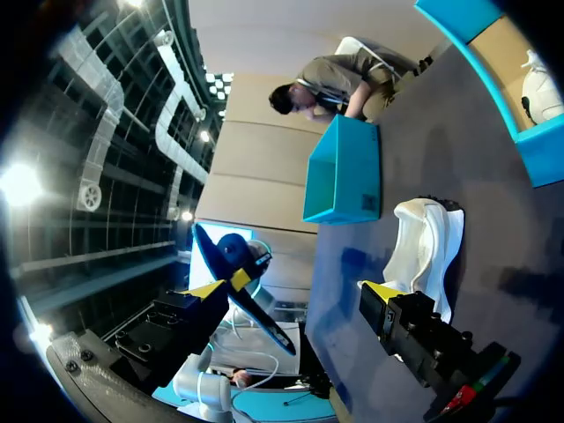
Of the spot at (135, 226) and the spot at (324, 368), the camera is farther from the spot at (135, 226).
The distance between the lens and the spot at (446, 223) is 20.9 cm.
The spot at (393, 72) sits 84.2 cm from the camera.
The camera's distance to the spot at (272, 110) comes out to 230.0 cm.
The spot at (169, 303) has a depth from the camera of 6.1 cm.
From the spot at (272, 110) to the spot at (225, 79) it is 312.0 cm.
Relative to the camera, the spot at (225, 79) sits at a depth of 378.4 cm.
